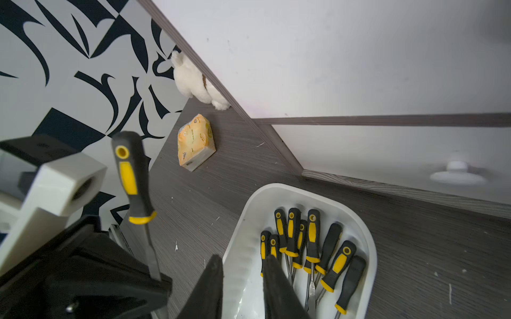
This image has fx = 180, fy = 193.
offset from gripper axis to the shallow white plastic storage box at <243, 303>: left: 0.004 m / down: 0.216 m
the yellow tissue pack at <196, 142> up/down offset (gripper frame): down: 0.080 m
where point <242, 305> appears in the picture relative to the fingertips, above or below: below
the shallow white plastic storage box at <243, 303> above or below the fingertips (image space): below
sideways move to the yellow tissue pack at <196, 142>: left: 0.134 m
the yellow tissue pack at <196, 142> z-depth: 0.465 m
